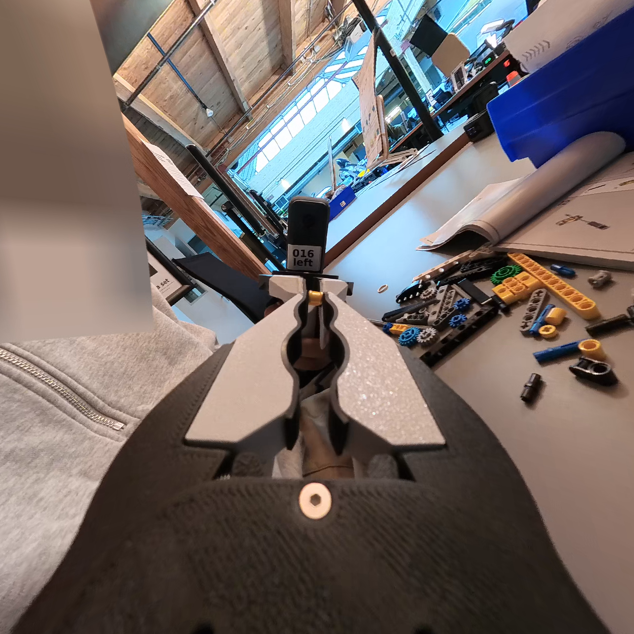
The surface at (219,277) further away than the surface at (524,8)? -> no
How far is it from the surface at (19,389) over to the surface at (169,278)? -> ~0.62 m
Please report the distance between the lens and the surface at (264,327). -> 0.10 m from the camera.
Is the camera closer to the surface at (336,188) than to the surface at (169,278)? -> no
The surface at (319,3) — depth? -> Estimated at 4.60 m.
